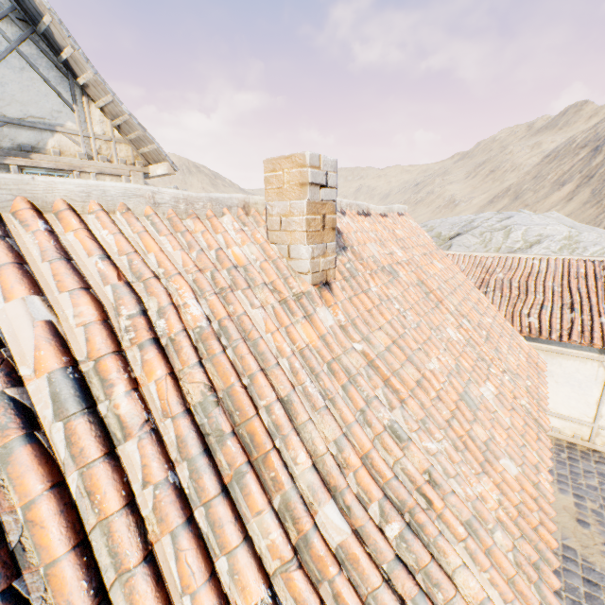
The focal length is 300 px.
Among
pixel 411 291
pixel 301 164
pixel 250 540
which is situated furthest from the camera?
pixel 411 291

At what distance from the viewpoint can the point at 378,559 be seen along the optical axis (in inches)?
69.1

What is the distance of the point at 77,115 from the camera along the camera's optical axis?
251 inches

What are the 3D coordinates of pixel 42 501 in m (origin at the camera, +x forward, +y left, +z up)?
(1.11, 0.95, -0.73)

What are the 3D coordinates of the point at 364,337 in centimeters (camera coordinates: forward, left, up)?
(299, -61, -34)

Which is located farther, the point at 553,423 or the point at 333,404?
the point at 553,423

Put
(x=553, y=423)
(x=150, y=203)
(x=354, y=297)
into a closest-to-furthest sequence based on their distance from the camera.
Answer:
1. (x=150, y=203)
2. (x=354, y=297)
3. (x=553, y=423)

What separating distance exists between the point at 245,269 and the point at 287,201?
0.79 m

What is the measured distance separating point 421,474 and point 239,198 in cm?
290

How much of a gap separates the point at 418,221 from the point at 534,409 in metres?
77.4

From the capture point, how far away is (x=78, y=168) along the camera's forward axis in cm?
643

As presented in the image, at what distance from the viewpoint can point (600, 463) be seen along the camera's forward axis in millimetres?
7324

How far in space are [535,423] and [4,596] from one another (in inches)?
202

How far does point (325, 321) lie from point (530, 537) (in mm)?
2506

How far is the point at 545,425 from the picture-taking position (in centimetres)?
411

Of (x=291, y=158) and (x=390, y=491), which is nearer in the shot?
(x=390, y=491)

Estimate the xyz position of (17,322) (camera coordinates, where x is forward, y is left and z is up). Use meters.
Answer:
(1.42, 1.34, -0.10)

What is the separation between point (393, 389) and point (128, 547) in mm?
2192

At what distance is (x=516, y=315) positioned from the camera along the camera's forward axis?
793 centimetres

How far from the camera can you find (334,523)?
167 cm

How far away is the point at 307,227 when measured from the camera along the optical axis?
9.16ft

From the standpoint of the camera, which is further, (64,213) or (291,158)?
(291,158)

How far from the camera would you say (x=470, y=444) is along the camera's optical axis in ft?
9.36
